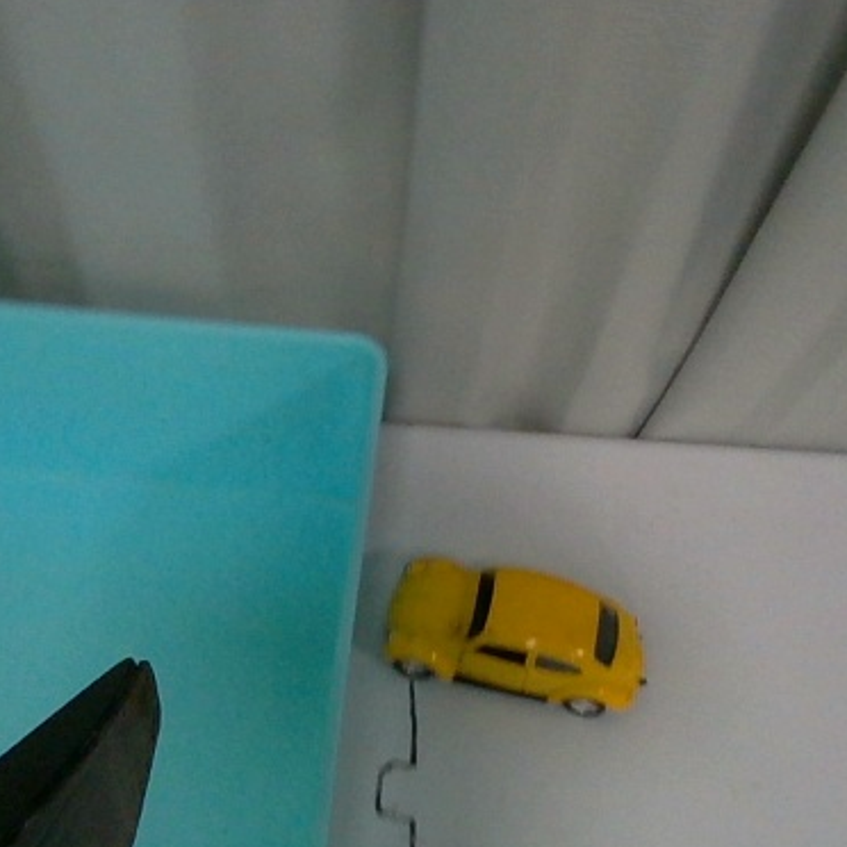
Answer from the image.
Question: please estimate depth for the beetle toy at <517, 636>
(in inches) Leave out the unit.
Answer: 14

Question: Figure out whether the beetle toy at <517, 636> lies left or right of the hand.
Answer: right

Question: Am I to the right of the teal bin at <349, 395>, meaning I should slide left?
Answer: Yes.

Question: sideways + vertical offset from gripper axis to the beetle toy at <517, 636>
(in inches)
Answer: right by 1, down by 6

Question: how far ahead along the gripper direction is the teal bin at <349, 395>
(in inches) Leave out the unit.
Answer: 10

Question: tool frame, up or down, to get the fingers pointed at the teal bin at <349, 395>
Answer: down

